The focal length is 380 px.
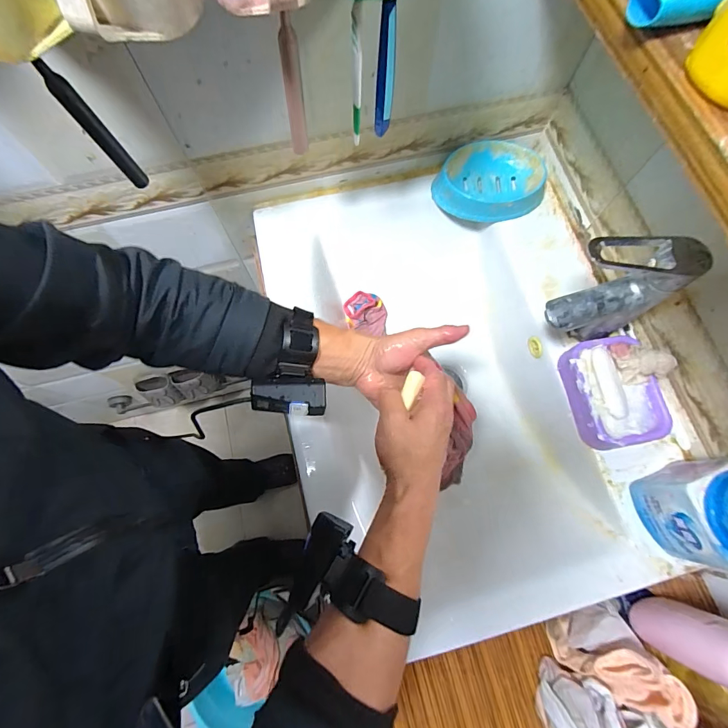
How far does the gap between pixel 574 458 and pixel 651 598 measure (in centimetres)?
17.4

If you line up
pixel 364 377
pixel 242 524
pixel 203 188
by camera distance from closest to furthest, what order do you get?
pixel 364 377 → pixel 203 188 → pixel 242 524

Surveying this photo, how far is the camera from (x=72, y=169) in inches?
17.21

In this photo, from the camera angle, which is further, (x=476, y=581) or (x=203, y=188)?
(x=203, y=188)

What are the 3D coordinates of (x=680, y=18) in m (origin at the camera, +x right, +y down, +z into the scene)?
(0.212, -0.231, 0.256)

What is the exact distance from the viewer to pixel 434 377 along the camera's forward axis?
1.191 ft

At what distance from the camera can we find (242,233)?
0.601 meters

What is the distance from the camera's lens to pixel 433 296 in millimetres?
610

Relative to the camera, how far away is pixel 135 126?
410 mm

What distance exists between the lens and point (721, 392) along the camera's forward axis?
0.400m

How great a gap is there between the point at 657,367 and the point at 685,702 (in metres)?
0.351

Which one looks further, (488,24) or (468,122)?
(468,122)

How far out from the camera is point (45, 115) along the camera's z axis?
0.377 meters

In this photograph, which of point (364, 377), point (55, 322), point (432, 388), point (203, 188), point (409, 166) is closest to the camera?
point (55, 322)

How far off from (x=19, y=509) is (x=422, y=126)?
55.6 centimetres

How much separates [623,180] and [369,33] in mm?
334

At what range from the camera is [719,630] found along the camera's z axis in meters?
0.363

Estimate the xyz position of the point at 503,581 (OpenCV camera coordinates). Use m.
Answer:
(0.156, 0.243, 0.428)

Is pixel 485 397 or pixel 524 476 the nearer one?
pixel 524 476

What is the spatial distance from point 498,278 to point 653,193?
19.7 cm

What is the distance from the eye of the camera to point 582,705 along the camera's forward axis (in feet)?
1.323

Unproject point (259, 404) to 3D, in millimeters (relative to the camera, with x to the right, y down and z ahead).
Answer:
(-98, 37, 357)

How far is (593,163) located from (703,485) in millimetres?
403
